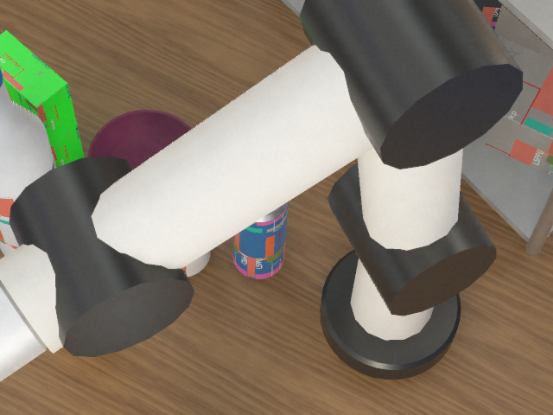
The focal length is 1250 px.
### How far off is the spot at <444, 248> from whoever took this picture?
3 ft

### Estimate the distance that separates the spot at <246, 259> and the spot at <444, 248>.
1 ft

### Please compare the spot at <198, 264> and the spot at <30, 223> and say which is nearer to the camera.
the spot at <30, 223>

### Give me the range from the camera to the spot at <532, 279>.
4 ft

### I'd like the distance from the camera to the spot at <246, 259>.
4 ft

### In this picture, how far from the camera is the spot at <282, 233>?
4 ft

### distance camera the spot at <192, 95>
5 ft

